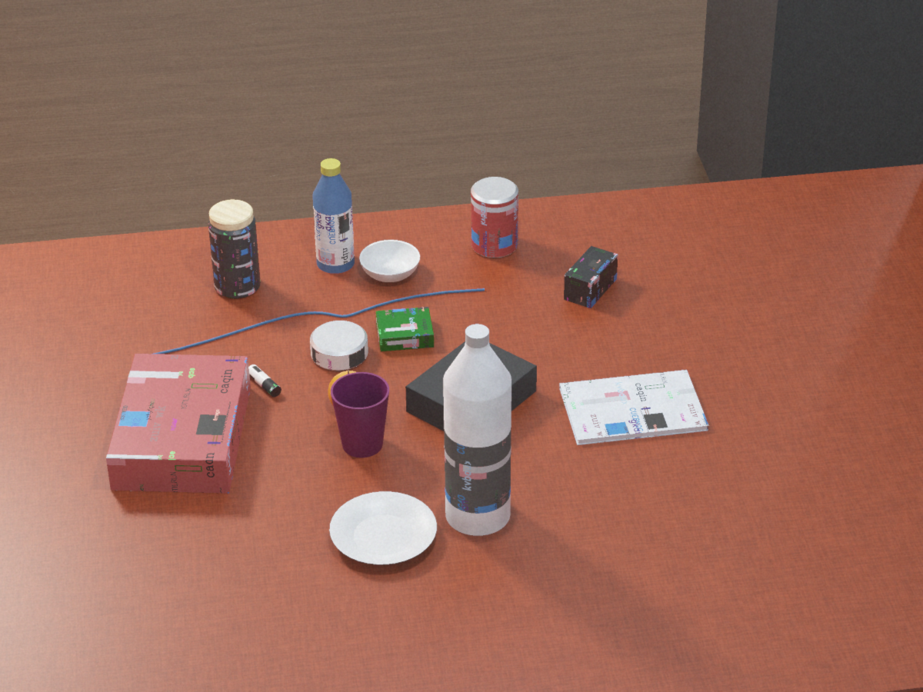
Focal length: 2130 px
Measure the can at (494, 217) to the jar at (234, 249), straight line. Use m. approximately 0.41 m
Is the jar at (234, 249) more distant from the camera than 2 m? yep
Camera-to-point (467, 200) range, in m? approximately 4.69 m
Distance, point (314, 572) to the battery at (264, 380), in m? approximately 0.39 m
